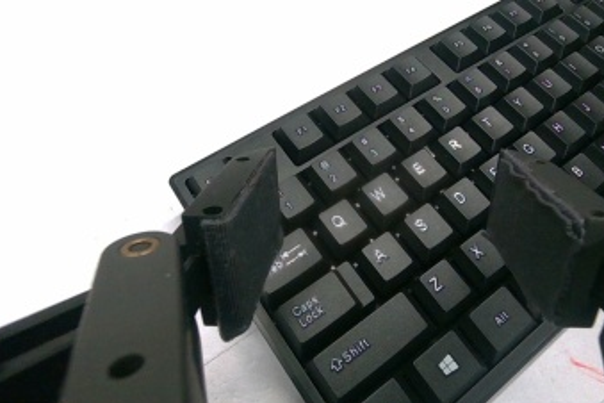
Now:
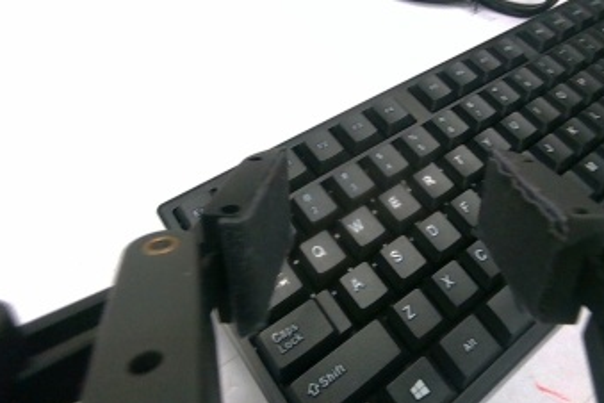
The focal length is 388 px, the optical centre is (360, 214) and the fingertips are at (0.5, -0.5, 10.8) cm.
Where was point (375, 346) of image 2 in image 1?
[400, 320]
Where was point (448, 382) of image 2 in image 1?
[478, 357]
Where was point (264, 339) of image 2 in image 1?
[283, 314]
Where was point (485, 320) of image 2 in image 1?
[517, 292]
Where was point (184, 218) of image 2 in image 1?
[197, 188]
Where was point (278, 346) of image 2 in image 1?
[299, 320]
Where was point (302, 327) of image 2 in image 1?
[322, 300]
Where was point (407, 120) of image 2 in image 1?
[430, 80]
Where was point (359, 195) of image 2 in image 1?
[380, 161]
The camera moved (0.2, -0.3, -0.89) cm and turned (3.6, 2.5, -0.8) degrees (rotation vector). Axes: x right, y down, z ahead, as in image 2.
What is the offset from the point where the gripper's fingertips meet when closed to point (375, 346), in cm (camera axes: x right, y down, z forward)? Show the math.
In image 1: (400, 320)
Lens distortion: small
Without the rotation = (400, 320) rotated by (-3.6, -2.5, 0.8) degrees = (382, 347)
Shift in x = 382 - 375 = 7 px, too small to triangulate
Depth by eye ~ 13.0 cm
Right of the camera = (x - centre x) * depth / focal length = (375 - 360) * 13.0 / 388 = 0.5 cm
Down from the camera = (y - centre y) * depth / focal length = (346 - 214) * 13.0 / 388 = 4.4 cm
From the fingertips = (right, down, depth) - fingertips = (0.5, 4.4, 13.0) - (0.5, -0.5, 10.8) = (0.0, 4.9, 2.2) cm
Between the fingers? no
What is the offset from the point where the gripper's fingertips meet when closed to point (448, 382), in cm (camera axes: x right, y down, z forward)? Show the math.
In image 1: (478, 357)
Lens distortion: small
Without the rotation = (478, 357) rotated by (-3.6, -2.5, 0.8) degrees = (460, 385)
Shift in x = 460 - 448 = 12 px
Pixels from centre = 460 - 360 = 100 px
Depth = (focal length * move right - pixels from centre * move ahead) / shift = (388 * 0.2 - 100 * (-0.89)) / 12 = (77.6 - (-89)) / 12 = 166.6 / 12 = 13.9 cm
Right of the camera = (x - centre x) * depth / focal length = (448 - 360) * 13.9 / 388 = 3.2 cm
Down from the camera = (y - centre y) * depth / focal length = (382 - 214) * 13.9 / 388 = 6.0 cm
From the fingertips = (right, down, depth) - fingertips = (3.2, 6.0, 13.9) - (0.5, -0.5, 10.8) = (2.7, 6.5, 3.1) cm
Between the fingers? no
